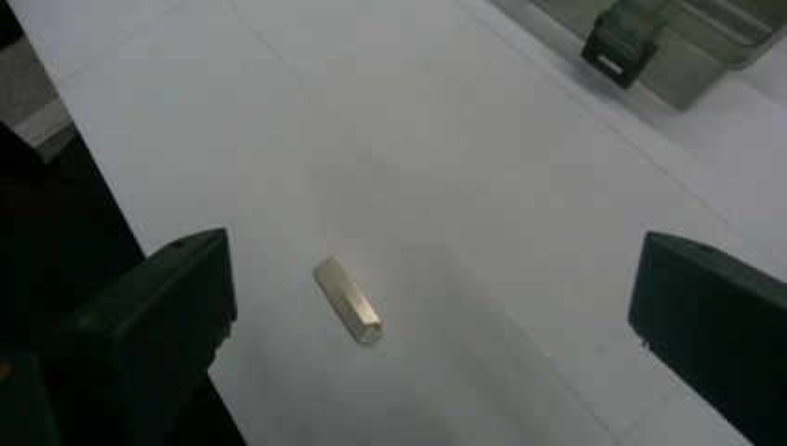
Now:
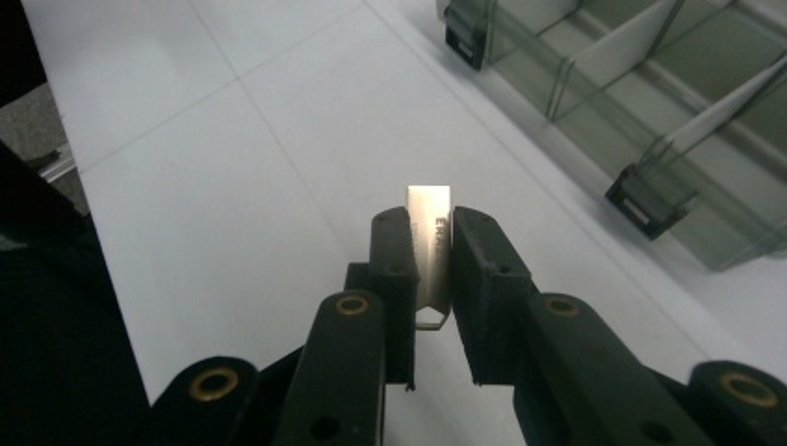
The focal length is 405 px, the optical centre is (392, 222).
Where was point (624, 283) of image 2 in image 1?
[603, 131]
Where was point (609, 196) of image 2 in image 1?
[584, 55]
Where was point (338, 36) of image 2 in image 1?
out of view
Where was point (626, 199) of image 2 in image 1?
[600, 55]
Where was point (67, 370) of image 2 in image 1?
[70, 272]
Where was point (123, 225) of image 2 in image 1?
[110, 130]
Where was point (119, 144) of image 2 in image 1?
[95, 55]
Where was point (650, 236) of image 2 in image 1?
[624, 86]
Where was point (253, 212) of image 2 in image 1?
[243, 105]
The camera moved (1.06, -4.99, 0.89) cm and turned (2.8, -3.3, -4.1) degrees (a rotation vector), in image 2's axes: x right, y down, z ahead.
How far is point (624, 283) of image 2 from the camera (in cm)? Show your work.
Match in image 1: (603, 131)
Lens distortion: small
With the camera's turn undone = (603, 131) rotated by (-2.8, 3.3, 4.1) degrees = (637, 165)
Shift in y = 165 − 283 = -118 px
Pixels from centre = 165 − 222 = -57 px
Depth = (focal length × move down − pixels from centre × move ahead) ÷ shift = (405 × (-4.99) − (-57) × 0.89) ÷ (-118) = (-2020.95 − (-50.73)) ÷ (-118) = -1970.22 ÷ (-118) = 16.7 cm
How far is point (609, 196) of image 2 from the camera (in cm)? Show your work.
Match in image 1: (584, 55)
Lens distortion: small
With the camera's turn undone = (584, 55) rotated by (-2.8, 3.3, 4.1) degrees = (621, 88)
Shift in y = 88 − 196 = -108 px
Pixels from centre = 88 − 222 = -134 px
Depth = (focal length × move down − pixels from centre × move ahead) ÷ shift = (405 × (-4.99) − (-134) × 0.89) ÷ (-108) = (-2020.95 − (-119.26)) ÷ (-108) = -1901.69 ÷ (-108) = 17.6 cm
